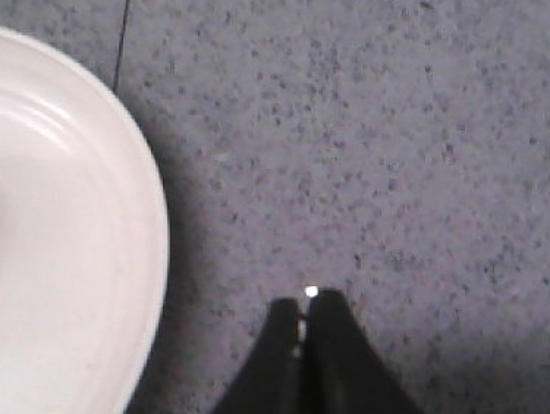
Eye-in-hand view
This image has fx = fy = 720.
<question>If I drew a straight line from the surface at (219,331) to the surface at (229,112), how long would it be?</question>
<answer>That's roughly 8.4 cm.</answer>
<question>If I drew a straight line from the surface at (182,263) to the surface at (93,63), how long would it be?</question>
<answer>That's roughly 9.4 cm.</answer>
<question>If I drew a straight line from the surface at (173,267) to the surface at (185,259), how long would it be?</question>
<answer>That's roughly 0.5 cm.</answer>
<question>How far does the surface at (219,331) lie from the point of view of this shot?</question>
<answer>Roughly 23.6 cm.</answer>
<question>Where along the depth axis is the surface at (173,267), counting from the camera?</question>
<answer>Close to 24.7 cm.</answer>
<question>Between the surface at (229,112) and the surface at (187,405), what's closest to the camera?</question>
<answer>That would be the surface at (187,405).</answer>
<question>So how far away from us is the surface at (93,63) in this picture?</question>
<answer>The depth is 28.6 cm.</answer>
